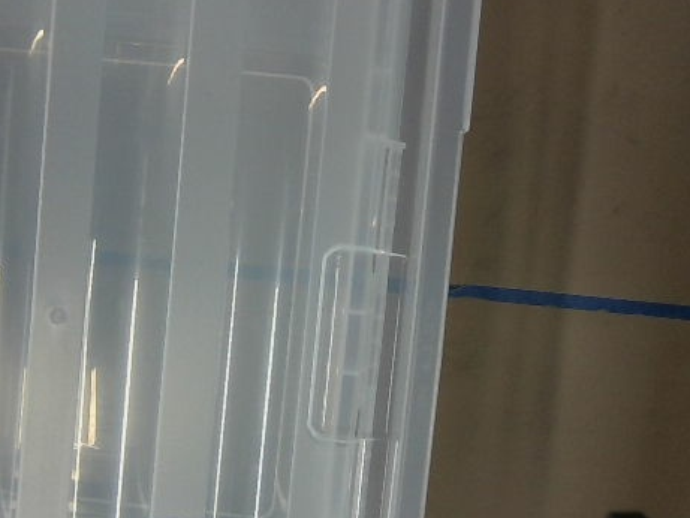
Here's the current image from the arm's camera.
Question: depth of pixel (571, 443)
(in centimetres) No need to be exact. Format: JSON
Answer: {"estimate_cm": 49}

Question: depth of pixel (624, 279)
(in centimetres) No need to be exact. Format: JSON
Answer: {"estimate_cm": 49}

Question: depth of pixel (511, 515)
(in centimetres) No need to be exact. Format: JSON
Answer: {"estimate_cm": 49}

